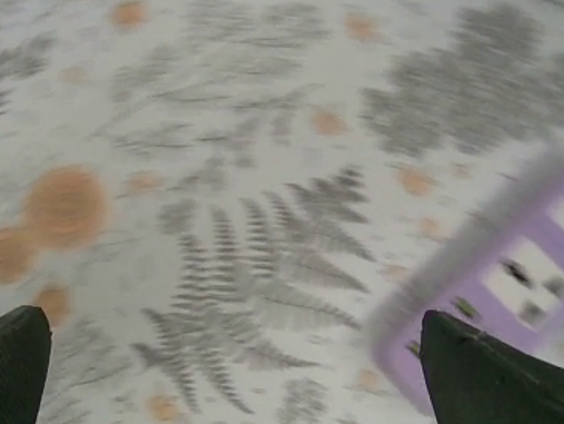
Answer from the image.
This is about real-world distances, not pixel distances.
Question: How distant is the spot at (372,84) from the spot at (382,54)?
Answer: roughly 1.9 centimeters

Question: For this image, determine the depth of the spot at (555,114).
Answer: roughly 35.9 centimeters

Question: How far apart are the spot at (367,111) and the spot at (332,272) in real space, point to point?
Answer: roughly 9.4 centimeters

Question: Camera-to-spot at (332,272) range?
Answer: roughly 33.0 centimeters

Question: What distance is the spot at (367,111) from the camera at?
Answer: roughly 35.2 centimeters

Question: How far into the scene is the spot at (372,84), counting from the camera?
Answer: roughly 35.6 centimeters

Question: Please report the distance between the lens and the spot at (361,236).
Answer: roughly 33.5 centimeters

